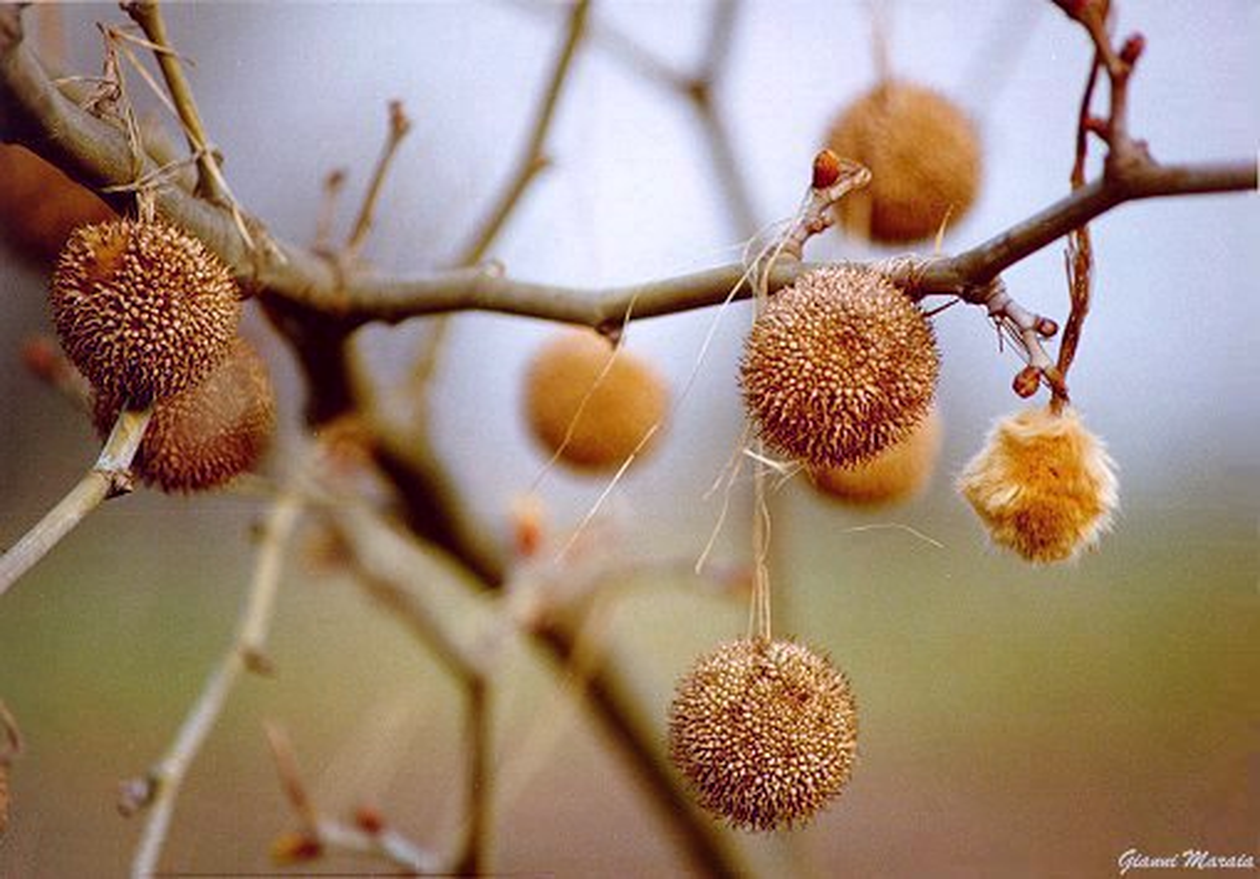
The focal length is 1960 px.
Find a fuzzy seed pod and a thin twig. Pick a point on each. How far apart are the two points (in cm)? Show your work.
Fuzzy seed pod: at (840, 367), depth: about 25.7 cm
Thin twig: at (379, 177), depth: about 32.7 cm
Offset across the image: about 7.7 cm
Depth offset = 32.7 - 25.7 = 7.0 cm
Total distance = sqrt(offset across the image^2 + depth offset^2) = sqrt(7.7^2 + 7.0^2) = 10.4 cm
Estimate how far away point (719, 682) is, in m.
0.266
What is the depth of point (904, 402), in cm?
26.0
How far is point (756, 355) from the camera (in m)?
0.261
